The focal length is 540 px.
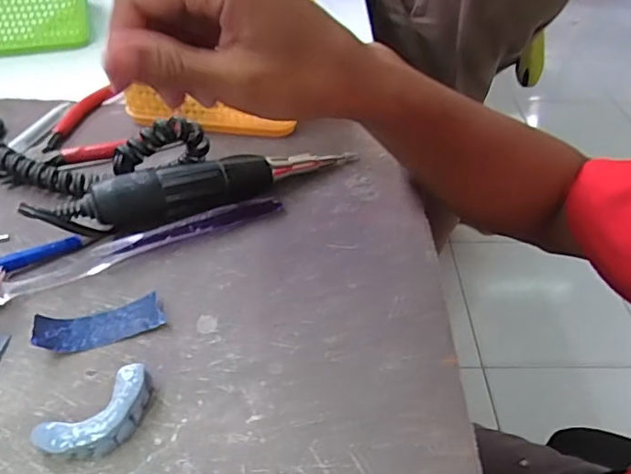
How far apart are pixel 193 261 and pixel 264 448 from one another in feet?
0.389

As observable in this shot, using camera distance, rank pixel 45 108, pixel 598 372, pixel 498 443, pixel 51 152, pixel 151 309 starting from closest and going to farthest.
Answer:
1. pixel 151 309
2. pixel 51 152
3. pixel 45 108
4. pixel 498 443
5. pixel 598 372

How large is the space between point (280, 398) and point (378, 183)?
0.559 ft

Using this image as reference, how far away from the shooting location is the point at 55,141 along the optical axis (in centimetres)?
37.5

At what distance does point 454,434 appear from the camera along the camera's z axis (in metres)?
0.229

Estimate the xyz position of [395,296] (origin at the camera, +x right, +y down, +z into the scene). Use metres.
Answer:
(0.043, 0.032, 0.286)

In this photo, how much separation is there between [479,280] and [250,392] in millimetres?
1096

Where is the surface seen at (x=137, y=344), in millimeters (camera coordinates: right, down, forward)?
(-86, 52, 261)

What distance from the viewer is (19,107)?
0.415 meters

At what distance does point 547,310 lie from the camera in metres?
1.231

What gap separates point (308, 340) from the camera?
265mm

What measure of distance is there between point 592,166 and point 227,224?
0.845ft

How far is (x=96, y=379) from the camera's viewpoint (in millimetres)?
247

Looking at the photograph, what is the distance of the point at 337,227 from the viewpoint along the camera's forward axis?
0.326 metres

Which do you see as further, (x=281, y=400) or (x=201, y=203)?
(x=201, y=203)

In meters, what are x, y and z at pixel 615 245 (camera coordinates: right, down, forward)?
(0.192, 0.006, 0.337)

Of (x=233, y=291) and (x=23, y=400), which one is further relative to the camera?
(x=233, y=291)

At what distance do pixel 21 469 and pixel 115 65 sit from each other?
0.552ft

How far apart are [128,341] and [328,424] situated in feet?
0.343

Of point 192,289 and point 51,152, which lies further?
point 51,152

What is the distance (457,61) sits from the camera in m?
0.816

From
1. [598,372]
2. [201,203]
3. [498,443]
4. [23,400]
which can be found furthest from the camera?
[598,372]

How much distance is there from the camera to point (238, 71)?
0.239m
